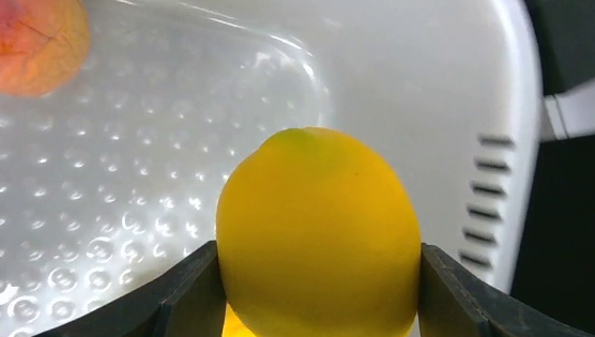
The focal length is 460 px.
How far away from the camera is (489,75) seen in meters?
0.212

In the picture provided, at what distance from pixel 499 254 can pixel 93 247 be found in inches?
8.90

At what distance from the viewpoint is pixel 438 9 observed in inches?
8.30

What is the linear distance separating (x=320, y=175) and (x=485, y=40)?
0.132 metres

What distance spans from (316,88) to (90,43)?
13.9 centimetres

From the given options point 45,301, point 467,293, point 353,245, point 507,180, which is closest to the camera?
point 467,293

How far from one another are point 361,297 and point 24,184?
218mm

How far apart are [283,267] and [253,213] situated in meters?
0.017

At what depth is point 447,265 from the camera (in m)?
0.118

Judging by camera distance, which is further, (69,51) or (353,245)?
(69,51)

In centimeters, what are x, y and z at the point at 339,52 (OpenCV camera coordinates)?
(2.7, -7.2, 29.3)

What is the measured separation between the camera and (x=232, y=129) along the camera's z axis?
303 millimetres

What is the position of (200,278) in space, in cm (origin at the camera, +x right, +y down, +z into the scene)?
(-2.4, 2.8, 11.6)

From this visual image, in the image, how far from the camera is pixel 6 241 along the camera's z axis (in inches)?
10.19

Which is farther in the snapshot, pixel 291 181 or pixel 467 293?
pixel 291 181

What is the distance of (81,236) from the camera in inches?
10.80

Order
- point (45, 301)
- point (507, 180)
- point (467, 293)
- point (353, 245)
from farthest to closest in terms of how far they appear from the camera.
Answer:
point (45, 301) > point (507, 180) > point (353, 245) > point (467, 293)

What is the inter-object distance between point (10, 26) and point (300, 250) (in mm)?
159

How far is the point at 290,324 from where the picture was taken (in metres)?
0.122

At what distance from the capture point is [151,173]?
0.286m

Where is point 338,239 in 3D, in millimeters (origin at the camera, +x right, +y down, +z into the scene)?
(11, 18, 117)

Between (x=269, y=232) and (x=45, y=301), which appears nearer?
(x=269, y=232)

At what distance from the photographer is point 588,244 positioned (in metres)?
0.237
